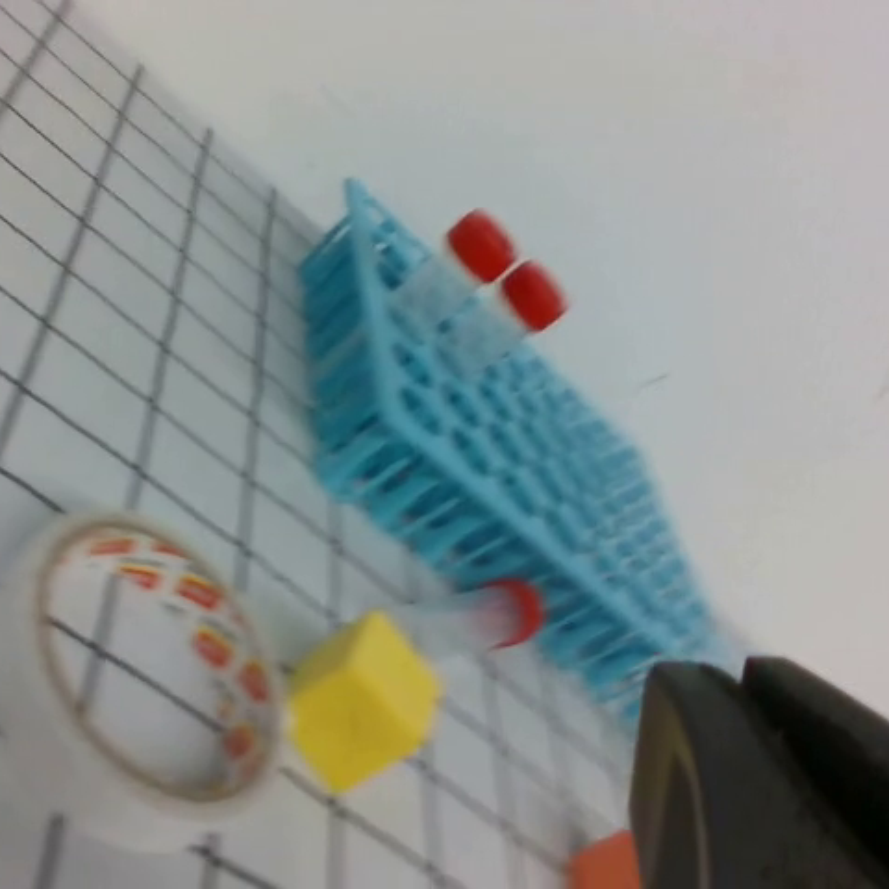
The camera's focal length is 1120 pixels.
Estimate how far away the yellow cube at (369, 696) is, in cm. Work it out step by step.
Physical span: about 4.9 cm
Opposite edges: (301, 750), (422, 655)
Span in pixels = sqrt((422 - 301)^2 + (750 - 655)^2) = 154 px
Distance from the camera = focal length * physical span / span in pixels = 1120 * 4.9 / 154 = 35.6 cm
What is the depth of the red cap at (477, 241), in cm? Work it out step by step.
Physical span: about 2.9 cm
Opposite edges: (457, 221), (506, 270)
Span in pixels = sqrt((506 - 457)^2 + (270 - 221)^2) = 69 px
Distance from the camera = focal length * physical span / span in pixels = 1120 * 2.9 / 69 = 47.1 cm
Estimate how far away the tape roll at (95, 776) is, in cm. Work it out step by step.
Physical span: about 8.4 cm
Opposite edges: (41, 534), (210, 830)
Span in pixels = sqrt((210 - 41)^2 + (830 - 534)^2) = 341 px
Distance from the camera = focal length * physical span / span in pixels = 1120 * 8.4 / 341 = 27.6 cm
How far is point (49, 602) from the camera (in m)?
0.30
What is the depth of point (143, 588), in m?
0.33
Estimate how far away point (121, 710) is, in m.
0.30
